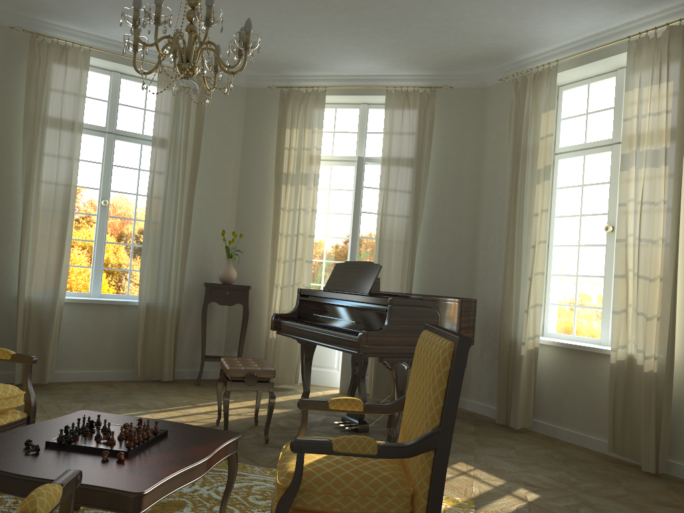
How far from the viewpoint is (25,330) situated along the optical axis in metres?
5.81

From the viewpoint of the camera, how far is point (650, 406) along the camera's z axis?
14.5 feet

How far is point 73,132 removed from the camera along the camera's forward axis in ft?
19.4

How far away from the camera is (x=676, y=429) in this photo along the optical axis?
175 inches

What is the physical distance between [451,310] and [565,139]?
2.43 meters

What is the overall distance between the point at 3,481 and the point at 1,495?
47.4 inches

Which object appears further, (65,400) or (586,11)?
(65,400)

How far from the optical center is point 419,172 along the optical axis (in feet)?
21.0

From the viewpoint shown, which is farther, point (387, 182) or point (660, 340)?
point (387, 182)

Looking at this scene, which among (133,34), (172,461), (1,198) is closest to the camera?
(172,461)

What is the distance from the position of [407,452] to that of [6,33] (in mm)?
5907

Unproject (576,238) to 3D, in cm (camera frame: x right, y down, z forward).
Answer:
(226, -18, 571)

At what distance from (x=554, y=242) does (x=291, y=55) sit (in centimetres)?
335

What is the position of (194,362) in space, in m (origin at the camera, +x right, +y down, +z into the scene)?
(-1.70, 1.22, 6.83)

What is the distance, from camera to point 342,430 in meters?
5.00

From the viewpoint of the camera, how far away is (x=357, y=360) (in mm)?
5093

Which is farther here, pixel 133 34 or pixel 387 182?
pixel 387 182

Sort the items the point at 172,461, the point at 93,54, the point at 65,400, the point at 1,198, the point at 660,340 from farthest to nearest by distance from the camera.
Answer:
the point at 93,54 → the point at 1,198 → the point at 65,400 → the point at 660,340 → the point at 172,461

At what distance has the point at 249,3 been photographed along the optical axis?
5160 millimetres

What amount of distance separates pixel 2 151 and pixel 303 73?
3.24 m

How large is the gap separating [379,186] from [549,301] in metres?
2.27

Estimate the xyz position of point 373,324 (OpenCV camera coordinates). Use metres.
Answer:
(0.24, 0.52, 4.51)

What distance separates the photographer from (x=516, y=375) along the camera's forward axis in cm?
557
